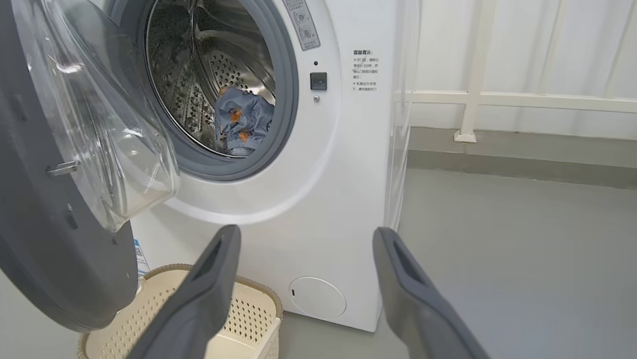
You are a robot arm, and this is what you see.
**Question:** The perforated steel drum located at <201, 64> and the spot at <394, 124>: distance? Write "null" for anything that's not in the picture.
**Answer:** The distance is about 40.2 cm.

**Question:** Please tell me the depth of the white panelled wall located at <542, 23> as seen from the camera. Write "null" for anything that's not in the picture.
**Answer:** 97.0 cm, roughly.

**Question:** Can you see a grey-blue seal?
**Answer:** yes

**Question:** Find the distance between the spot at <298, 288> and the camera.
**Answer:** 58.7 cm, roughly.

